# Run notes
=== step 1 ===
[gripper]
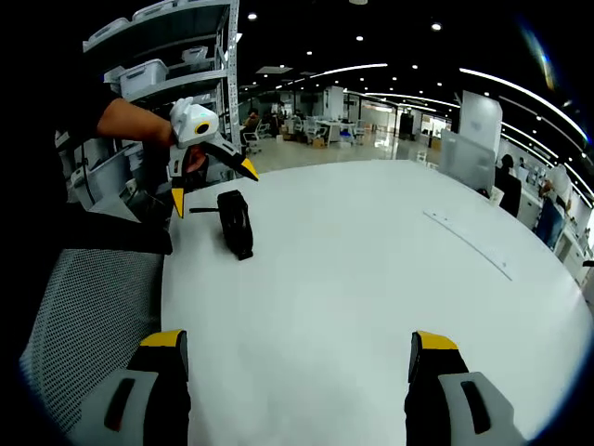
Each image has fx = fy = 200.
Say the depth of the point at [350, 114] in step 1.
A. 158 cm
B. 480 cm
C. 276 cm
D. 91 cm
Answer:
B.
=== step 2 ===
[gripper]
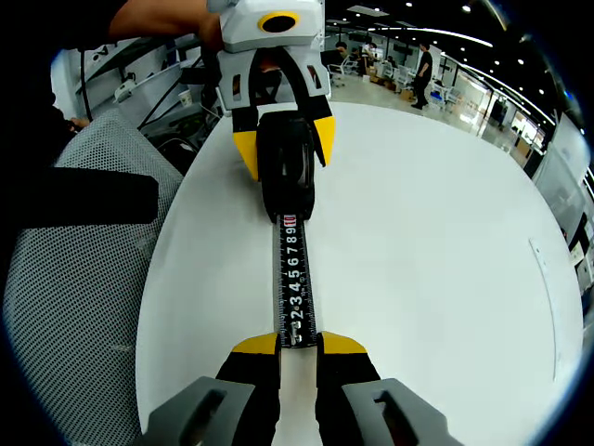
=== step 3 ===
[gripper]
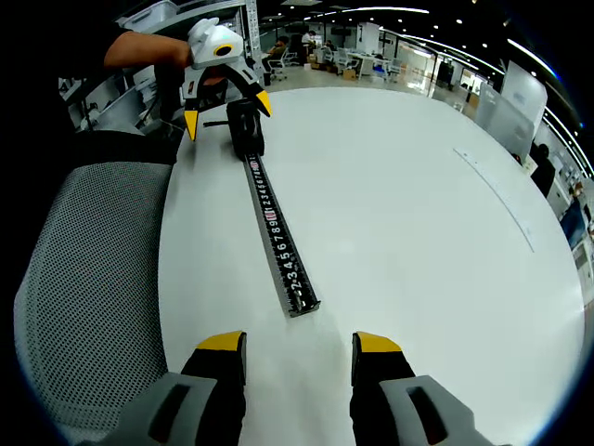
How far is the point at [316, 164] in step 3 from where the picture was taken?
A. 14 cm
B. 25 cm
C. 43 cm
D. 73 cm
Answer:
B.
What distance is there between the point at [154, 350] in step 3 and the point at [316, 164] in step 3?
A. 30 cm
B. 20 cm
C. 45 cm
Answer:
A.
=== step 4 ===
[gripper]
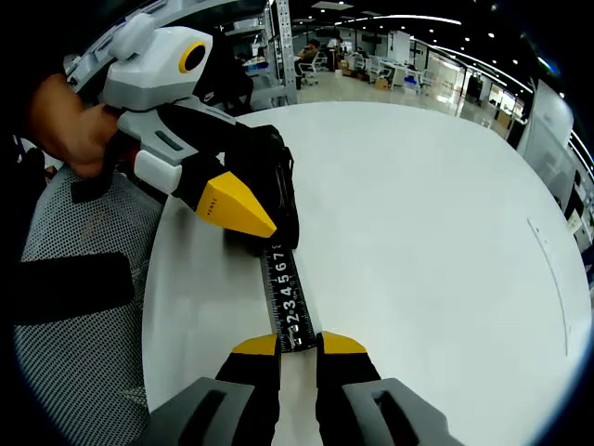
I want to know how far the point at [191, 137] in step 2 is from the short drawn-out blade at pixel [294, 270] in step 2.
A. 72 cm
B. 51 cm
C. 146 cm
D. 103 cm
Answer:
C.
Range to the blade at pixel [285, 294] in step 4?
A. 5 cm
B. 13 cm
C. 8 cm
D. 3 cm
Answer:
B.
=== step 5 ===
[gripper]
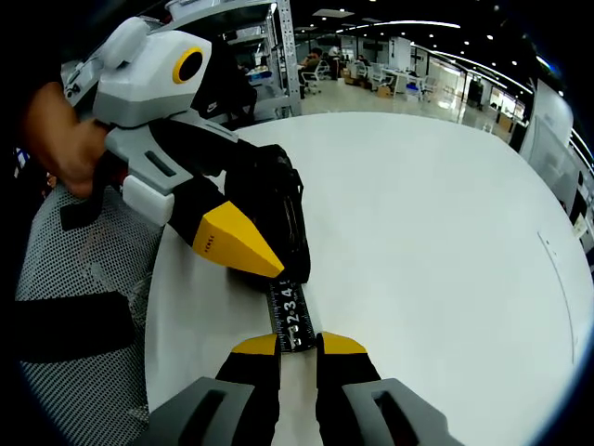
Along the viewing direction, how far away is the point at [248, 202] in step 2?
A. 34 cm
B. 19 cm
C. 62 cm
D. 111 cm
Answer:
B.
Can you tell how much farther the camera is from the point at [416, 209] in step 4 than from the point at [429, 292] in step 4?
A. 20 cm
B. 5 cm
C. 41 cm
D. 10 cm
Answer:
B.
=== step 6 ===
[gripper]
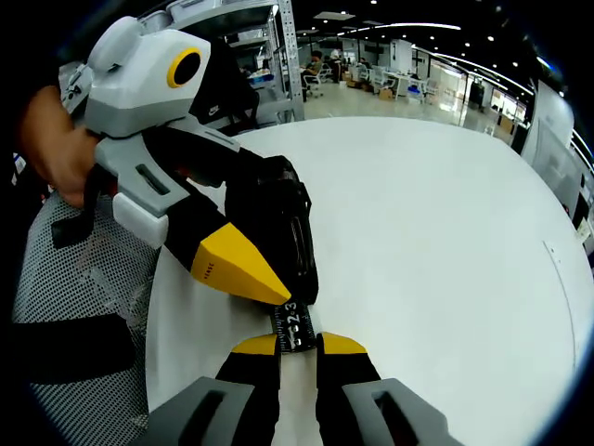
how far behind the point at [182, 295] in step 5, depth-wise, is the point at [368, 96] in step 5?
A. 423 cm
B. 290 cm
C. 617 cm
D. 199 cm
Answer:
B.
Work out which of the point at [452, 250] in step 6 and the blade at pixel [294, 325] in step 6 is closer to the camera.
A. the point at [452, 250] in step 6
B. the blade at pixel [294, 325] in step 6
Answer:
B.
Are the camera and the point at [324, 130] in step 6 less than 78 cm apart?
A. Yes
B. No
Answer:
A.
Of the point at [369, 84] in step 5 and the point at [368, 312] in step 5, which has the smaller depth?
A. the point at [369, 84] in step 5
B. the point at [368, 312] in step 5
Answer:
B.
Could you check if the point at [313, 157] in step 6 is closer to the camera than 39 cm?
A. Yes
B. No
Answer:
A.
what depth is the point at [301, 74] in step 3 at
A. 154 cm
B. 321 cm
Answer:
B.
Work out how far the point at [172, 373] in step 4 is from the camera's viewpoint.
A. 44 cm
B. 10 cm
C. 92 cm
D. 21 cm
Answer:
B.
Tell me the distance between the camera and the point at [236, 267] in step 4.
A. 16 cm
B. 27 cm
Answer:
A.
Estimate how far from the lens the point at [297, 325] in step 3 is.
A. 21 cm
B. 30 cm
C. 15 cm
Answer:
C.
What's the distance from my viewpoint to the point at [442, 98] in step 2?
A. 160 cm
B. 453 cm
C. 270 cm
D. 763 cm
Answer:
C.
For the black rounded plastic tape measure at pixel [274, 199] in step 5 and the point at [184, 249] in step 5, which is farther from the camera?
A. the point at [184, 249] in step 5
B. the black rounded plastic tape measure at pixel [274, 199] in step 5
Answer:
A.
